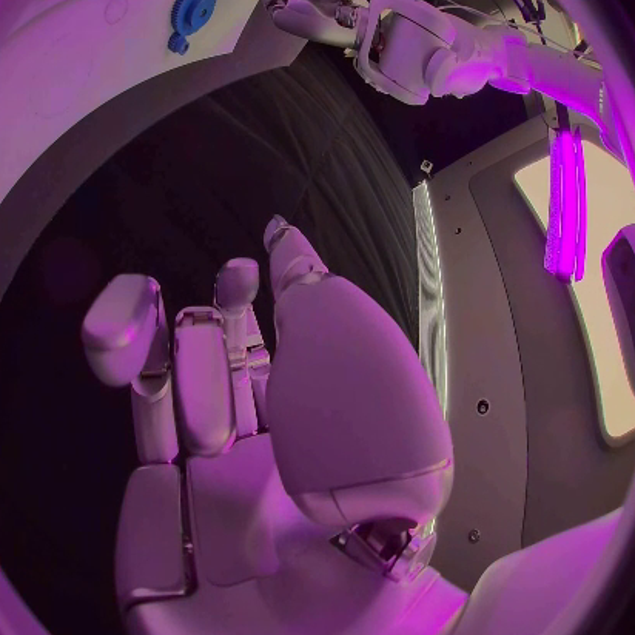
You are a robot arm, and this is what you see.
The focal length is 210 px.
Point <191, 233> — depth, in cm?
50 cm
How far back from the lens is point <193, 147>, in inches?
20 in
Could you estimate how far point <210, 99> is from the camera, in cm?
56 cm
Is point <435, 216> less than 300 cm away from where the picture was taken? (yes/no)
Yes
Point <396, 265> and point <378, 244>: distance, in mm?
263 mm
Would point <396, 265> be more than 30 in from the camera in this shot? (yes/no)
Yes
